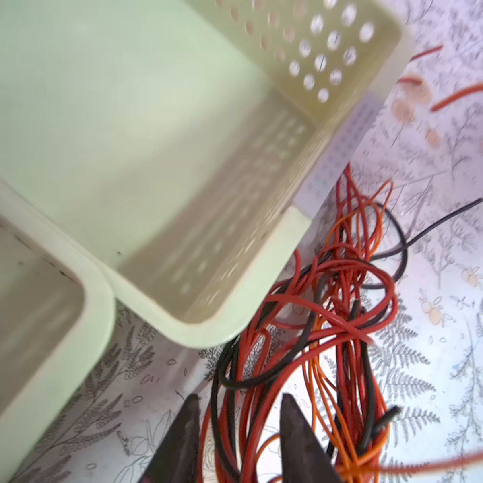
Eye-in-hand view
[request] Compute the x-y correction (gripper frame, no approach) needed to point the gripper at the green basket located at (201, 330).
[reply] 12 mm left, 27 mm up.
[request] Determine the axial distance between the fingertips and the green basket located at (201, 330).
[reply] 7 mm.
